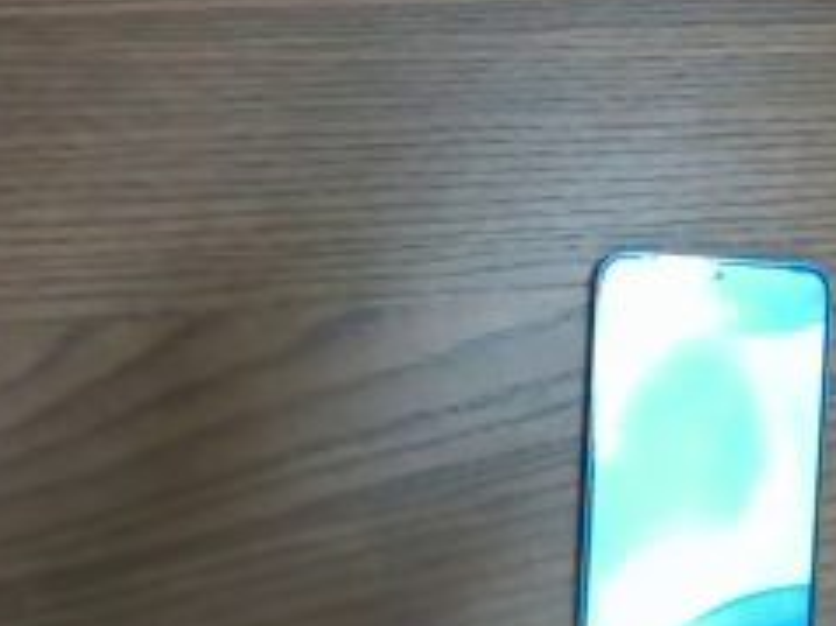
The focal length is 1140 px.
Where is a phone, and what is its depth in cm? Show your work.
Location: (715, 326)
Opposite edges: (586, 503), (816, 515)
Span in pixels = √((816 - 586)² + (515 - 503)²) = 230 px
Physical span ≈ 7.3 cm
Depth = focal length · physical span / span in pixels = 1140 · 7.3 / 230 = 36.2 cm
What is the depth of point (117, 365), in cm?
33.5
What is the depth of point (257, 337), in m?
0.341
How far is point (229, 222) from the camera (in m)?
0.339
